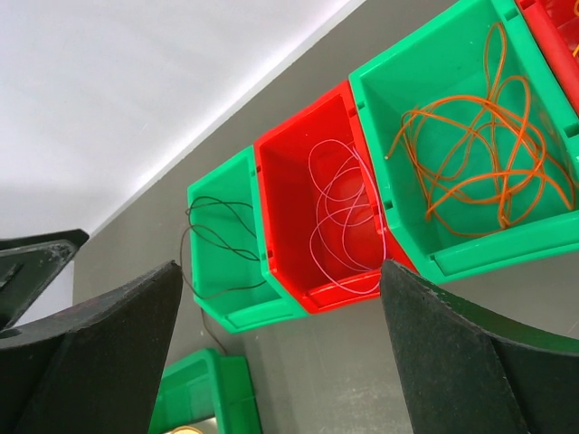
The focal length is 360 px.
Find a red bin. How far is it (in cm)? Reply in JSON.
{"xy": [322, 208], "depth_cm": 39.7}
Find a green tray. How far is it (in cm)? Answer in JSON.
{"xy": [435, 63], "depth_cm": 29.2}
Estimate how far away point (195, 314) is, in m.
0.521
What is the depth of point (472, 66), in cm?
30.1
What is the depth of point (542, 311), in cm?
25.2
